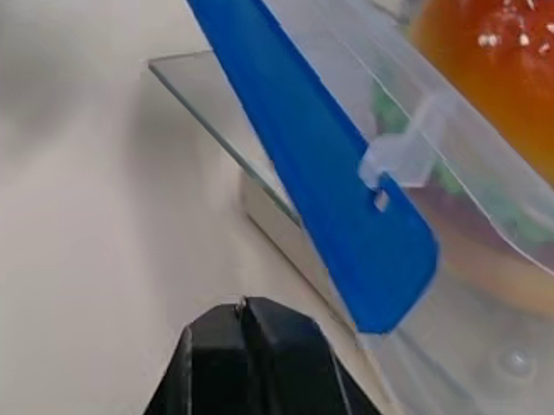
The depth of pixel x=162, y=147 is 27 centimeters.
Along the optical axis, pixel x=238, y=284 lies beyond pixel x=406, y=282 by 10 centimeters.
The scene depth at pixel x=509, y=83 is 16 centimeters.
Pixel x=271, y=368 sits 7 centimeters from the camera.
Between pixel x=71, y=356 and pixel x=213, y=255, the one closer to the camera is pixel x=71, y=356.
